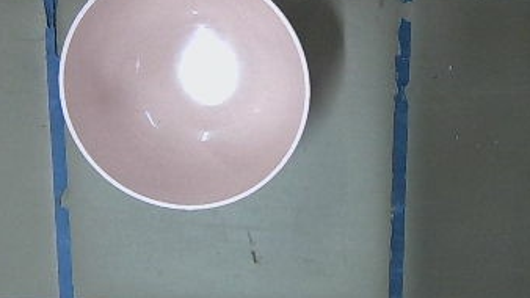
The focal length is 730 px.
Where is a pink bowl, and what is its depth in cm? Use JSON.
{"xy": [187, 88], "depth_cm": 49.6}
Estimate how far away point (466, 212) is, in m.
0.512
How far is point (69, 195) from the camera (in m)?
0.519
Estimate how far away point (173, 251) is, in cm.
52.4
